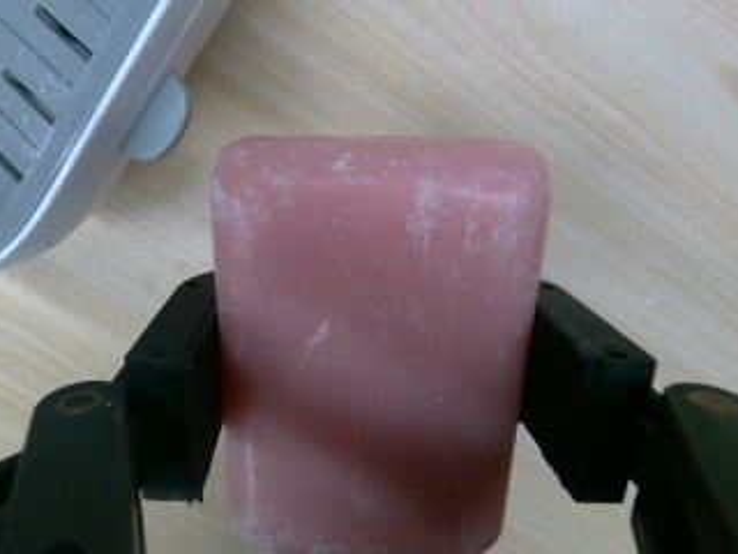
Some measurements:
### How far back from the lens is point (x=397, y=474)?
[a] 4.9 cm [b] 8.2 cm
b

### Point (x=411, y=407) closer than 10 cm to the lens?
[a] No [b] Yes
b

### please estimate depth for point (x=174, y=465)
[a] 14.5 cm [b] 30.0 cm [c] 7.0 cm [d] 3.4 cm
c

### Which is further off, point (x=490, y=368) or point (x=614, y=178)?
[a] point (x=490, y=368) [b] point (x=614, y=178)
b

